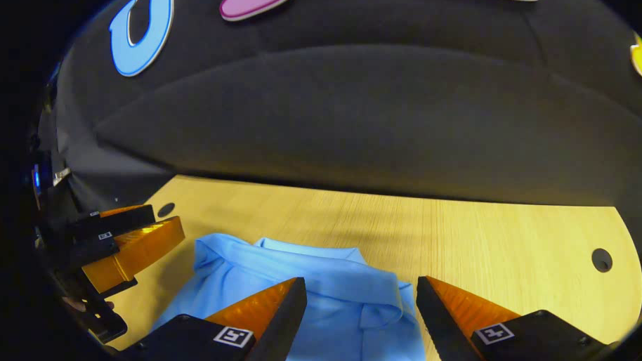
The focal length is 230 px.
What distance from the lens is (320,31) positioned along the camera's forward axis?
0.586 feet

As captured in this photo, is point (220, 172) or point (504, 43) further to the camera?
point (220, 172)

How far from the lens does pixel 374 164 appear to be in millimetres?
303

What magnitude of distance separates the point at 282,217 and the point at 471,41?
1.203 ft

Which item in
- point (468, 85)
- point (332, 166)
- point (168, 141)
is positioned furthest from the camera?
point (168, 141)

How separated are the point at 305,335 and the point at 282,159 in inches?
11.07

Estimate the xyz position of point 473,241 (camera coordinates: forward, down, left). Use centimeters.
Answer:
(23.8, 9.4, -19.8)

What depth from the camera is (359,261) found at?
246 millimetres

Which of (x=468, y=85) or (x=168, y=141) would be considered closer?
(x=468, y=85)

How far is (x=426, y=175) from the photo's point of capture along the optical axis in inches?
11.32

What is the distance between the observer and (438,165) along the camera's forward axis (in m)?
0.265

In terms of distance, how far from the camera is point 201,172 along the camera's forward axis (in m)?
0.479

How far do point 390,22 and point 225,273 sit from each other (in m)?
0.378

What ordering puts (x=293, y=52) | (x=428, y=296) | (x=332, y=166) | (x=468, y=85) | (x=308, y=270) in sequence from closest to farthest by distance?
1. (x=428, y=296)
2. (x=468, y=85)
3. (x=293, y=52)
4. (x=308, y=270)
5. (x=332, y=166)

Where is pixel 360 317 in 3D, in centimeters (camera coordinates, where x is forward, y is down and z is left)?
(18.9, 15.9, -3.4)

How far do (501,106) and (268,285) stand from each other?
354 mm

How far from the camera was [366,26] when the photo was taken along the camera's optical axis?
162 mm

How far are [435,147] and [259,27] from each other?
0.264m

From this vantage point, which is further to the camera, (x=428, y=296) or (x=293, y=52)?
(x=293, y=52)

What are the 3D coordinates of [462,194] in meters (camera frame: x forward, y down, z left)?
(0.290, 0.023, -0.212)

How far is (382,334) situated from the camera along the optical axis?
166 millimetres

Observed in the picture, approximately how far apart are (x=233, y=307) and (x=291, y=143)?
0.847 ft

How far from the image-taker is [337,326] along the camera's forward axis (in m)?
0.186
